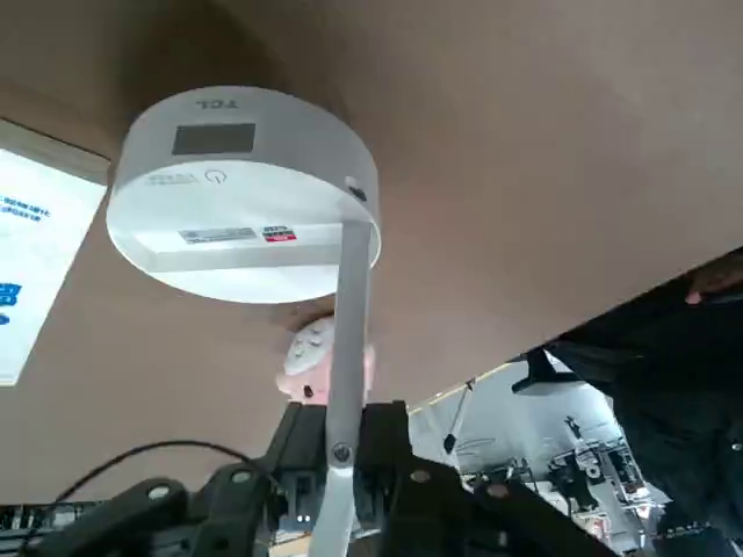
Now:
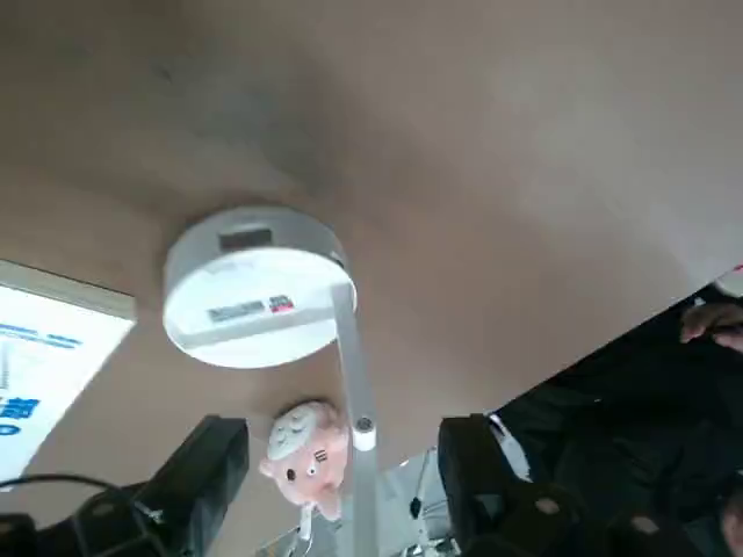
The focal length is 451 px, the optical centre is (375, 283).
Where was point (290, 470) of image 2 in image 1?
[308, 387]
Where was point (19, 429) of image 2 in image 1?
[7, 320]
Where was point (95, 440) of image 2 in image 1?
[101, 341]
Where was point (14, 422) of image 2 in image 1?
[1, 311]
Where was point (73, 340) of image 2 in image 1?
[38, 209]
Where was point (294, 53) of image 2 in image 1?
out of view
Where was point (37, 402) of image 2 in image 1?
[18, 287]
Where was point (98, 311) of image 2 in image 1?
[58, 169]
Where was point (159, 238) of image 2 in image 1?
[126, 71]
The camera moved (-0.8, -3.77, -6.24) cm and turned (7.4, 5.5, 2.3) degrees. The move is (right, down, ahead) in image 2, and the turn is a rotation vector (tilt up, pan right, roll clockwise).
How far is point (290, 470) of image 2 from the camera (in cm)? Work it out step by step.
Same point in image 1: (308, 387)
Lens distortion: small
Without the rotation = (308, 387) rotated by (-7.4, -5.5, -2.3) degrees = (265, 457)
Shift in x = 265 - 290 = -25 px
Pixels from centre = 265 - 375 = -110 px
Depth = (focal length · move right - pixels from centre · move ahead) / shift = (451 · (-0.8) - (-110) · (-6.24)) / (-25) = (-360.8 - 686.4) / (-25) = -1047.2 / (-25) = 41.9 cm
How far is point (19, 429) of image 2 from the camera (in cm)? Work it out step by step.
Same point in image 1: (7, 320)
Lens distortion: small
Without the rotation = (7, 320) rotated by (-7.4, -5.5, -2.3) degrees = (-78, 403)
Shift in x = -78 - 19 = -97 px
Pixels from centre = -78 - 375 = -453 px
Depth = (focal length · move right - pixels from centre · move ahead) / shift = (451 · (-0.8) - (-453) · (-6.24)) / (-97) = (-360.8 - 2826.72) / (-97) = -3187.52 / (-97) = 32.9 cm
